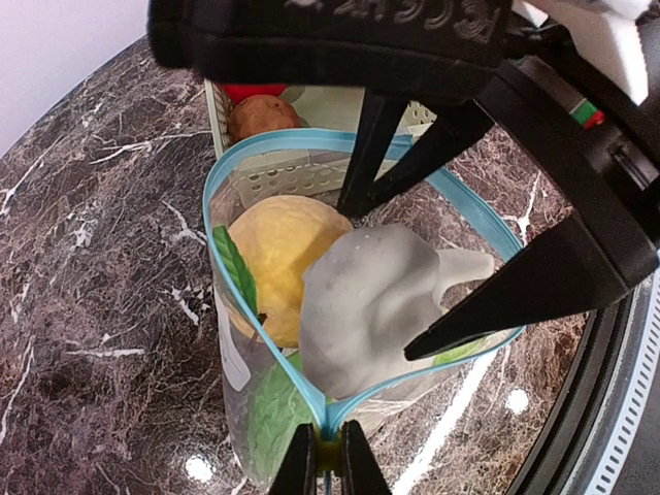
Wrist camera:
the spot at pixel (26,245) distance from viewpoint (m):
0.296
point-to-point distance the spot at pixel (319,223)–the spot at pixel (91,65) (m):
0.526
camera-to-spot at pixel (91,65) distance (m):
0.421
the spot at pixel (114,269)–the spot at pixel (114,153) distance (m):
0.144
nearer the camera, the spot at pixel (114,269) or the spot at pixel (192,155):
spot at pixel (114,269)
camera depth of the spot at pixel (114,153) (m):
0.344
